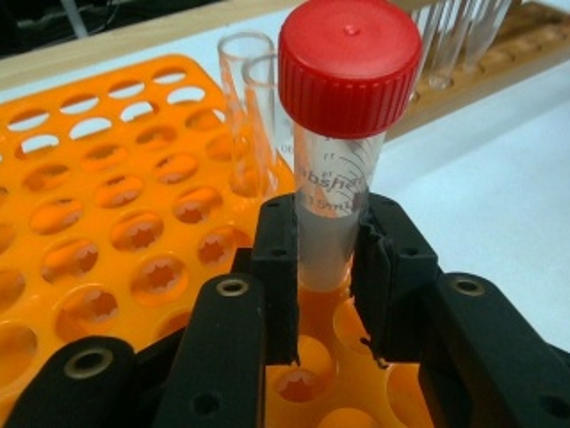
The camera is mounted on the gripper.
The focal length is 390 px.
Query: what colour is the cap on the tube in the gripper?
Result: Red
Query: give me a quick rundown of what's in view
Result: A black gripper is holding a capped plastic tube over a rack with rows of round holes. Some clear, open tubes stand in the rack behind it. A wooden rack with more clear tubes sits on the white surface at the back.
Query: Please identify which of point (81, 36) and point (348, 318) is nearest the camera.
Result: point (348, 318)
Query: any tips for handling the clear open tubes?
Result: Grip them gently and keep them upright, since they look fragile and have no caps.
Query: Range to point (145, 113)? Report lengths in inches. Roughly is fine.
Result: 7
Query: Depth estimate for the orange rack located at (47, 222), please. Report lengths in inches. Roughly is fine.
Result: 5
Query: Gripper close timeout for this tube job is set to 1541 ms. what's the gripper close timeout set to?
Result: 1541 ms
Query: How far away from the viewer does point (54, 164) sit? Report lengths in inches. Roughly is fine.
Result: 6
